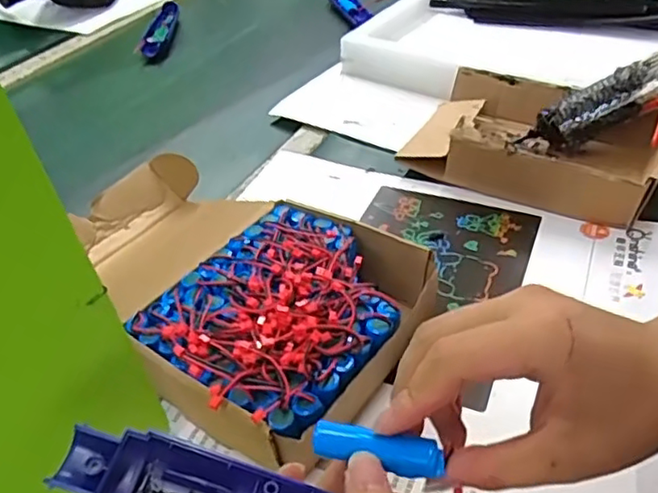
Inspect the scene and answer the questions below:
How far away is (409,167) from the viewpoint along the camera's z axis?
57.7cm

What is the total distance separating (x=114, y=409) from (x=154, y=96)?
20.65 inches

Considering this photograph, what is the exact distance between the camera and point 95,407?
0.32 meters

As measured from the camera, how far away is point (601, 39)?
75.1 centimetres

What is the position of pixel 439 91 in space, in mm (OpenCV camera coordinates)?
(126, -176, 700)

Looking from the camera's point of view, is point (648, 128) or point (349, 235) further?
point (648, 128)

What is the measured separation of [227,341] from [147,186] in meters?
0.25

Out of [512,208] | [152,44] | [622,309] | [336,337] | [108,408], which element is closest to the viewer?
[108,408]

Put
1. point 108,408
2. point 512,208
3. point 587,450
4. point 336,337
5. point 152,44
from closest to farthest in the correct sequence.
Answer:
point 587,450
point 108,408
point 336,337
point 512,208
point 152,44

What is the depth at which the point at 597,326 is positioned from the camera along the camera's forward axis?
0.784 ft

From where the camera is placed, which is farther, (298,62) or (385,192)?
(298,62)

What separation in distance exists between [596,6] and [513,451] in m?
0.67

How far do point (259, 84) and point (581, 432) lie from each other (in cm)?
67.1

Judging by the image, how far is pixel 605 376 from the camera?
0.24m

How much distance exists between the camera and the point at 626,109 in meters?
0.54

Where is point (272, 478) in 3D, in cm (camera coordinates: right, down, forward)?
(-2.4, 9.7, 25.7)

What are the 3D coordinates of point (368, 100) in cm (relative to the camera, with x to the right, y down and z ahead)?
(4.5, -16.6, 69.8)

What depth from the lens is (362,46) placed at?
0.71m

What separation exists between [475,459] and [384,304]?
142 millimetres

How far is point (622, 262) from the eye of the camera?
0.47 meters

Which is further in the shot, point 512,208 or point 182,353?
point 512,208

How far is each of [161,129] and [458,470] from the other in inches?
22.03

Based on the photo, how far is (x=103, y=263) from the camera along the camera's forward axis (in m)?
0.50
